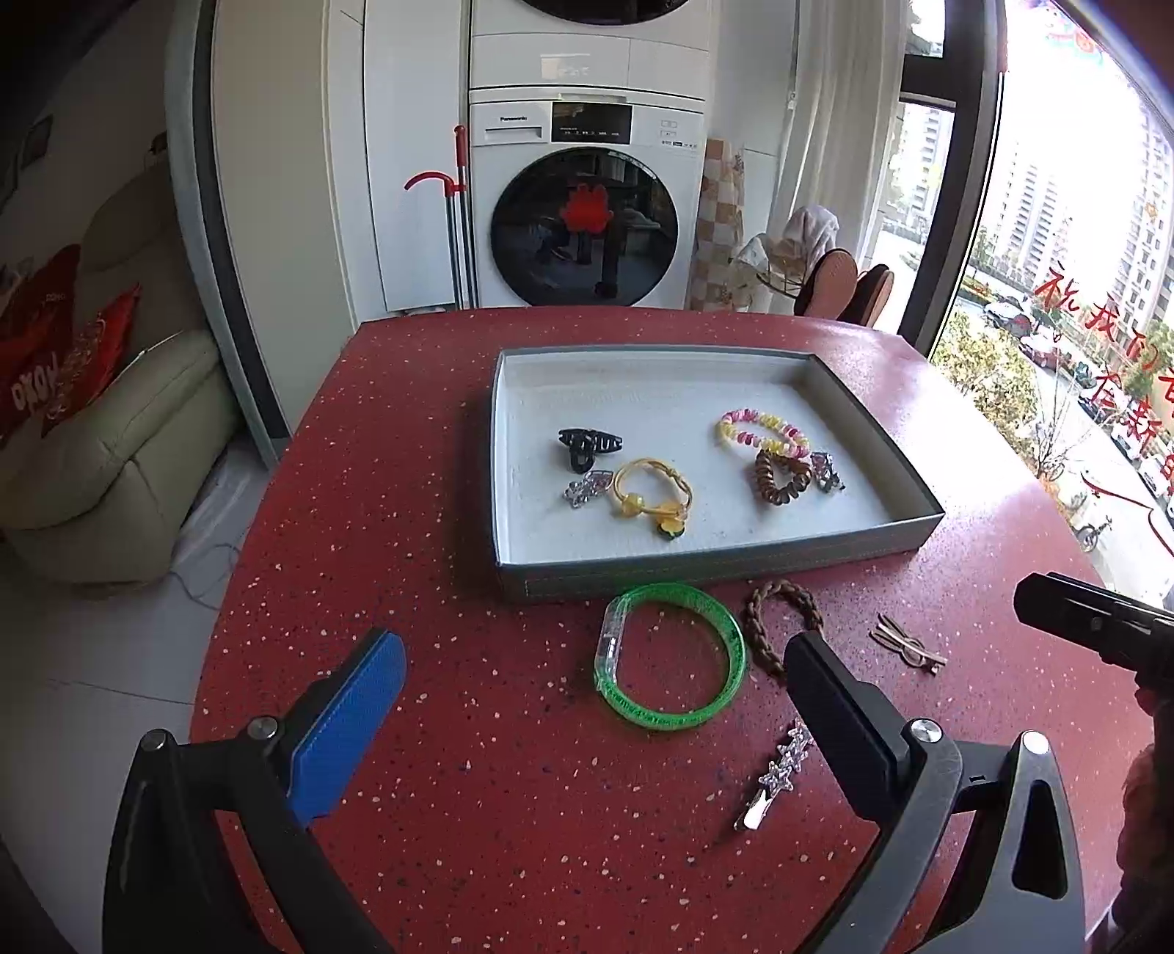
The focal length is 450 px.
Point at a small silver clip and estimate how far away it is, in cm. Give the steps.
Position in the image: (588, 490)
Edges: (565, 499), (613, 474)
Apparent size = √((613 − 565)² + (499 − 474)²) = 54 px
Physical size ≈ 3.4 cm
Depth = focal length × physical size / apparent size = 450 × 3.4 / 54 = 28.3 cm
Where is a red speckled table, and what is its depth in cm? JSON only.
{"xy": [456, 808], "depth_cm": 15.5}
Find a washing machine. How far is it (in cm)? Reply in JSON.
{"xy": [584, 199], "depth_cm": 95.1}
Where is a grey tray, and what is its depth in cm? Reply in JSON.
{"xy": [514, 470], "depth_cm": 29.4}
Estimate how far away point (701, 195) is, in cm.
103.8
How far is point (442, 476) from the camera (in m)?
0.292
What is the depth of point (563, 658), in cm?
20.9
